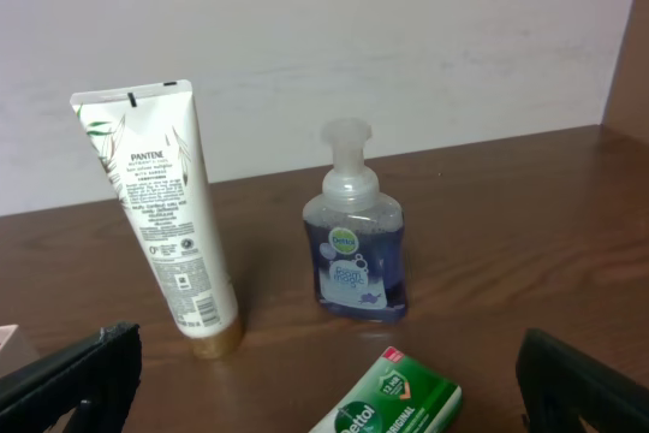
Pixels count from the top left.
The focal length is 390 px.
Looking through the camera, the white tube at (140,119) is about 0.231 m away.
Measured against the claw, the green packet at (402,401) lies right.
Counting only the direction the gripper points, the green packet at (402,401) is ahead of the jaw tips by 0.083 m.
The gripper is lined up with the white tube at (140,119) once it moves 0.111 m left and 0.027 m up.
